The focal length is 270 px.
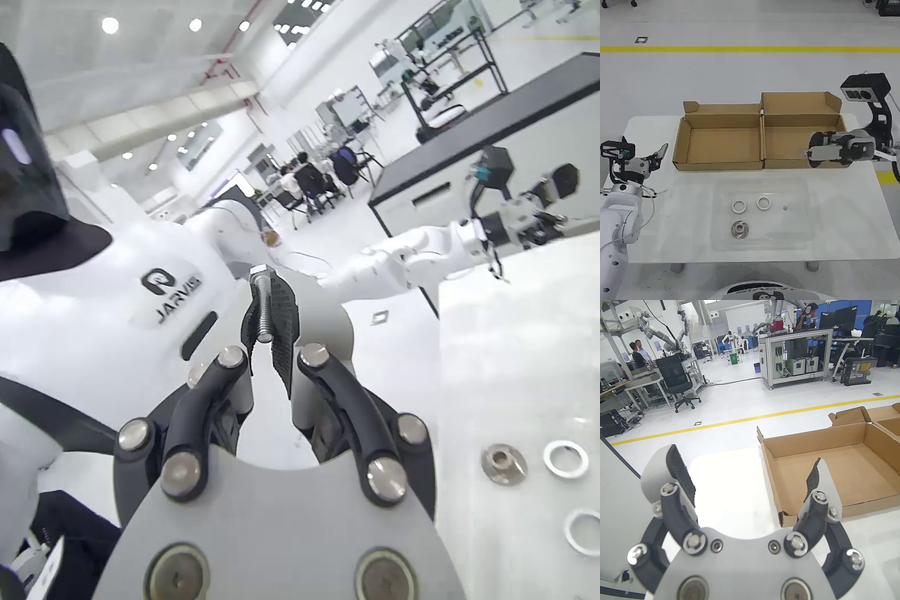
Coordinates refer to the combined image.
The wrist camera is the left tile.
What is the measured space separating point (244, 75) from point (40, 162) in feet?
21.263

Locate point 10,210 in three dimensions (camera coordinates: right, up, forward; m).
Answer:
(-0.316, 0.097, 0.263)

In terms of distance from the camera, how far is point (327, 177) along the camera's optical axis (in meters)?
3.431

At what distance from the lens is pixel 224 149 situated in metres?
5.414

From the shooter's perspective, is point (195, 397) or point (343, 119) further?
point (343, 119)

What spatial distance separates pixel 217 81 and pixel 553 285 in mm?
6551

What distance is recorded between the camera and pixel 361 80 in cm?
412.5

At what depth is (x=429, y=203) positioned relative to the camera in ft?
2.600

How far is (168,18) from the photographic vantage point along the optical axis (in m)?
3.306

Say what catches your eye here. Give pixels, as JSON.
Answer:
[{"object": "bolt", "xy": [262, 326]}]

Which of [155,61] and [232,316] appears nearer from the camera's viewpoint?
[232,316]

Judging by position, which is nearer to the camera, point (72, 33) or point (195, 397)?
point (195, 397)

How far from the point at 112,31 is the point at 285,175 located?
9.024 ft

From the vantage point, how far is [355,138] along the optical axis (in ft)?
11.094

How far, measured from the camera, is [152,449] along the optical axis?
2.58 inches

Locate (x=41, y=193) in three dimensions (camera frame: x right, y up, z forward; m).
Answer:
(-0.301, 0.123, 0.286)

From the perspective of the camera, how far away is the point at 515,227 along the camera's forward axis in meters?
0.389

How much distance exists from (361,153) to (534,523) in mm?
3266
